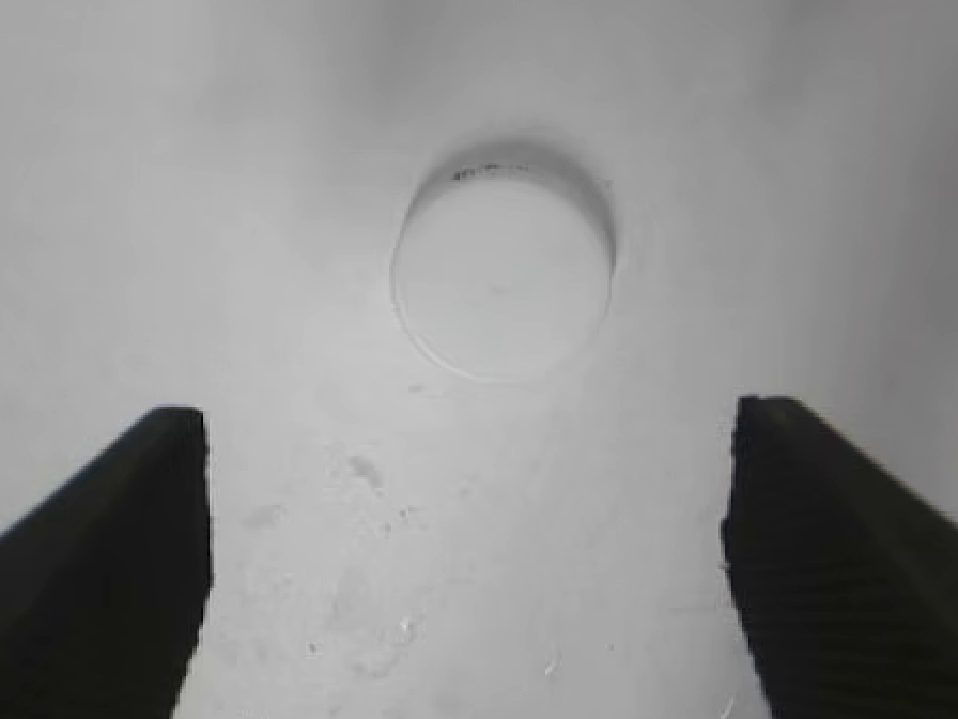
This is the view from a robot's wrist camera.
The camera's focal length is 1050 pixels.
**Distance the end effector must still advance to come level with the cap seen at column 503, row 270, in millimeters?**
That'd be 78 mm.

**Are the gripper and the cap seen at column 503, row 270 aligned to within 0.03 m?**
yes

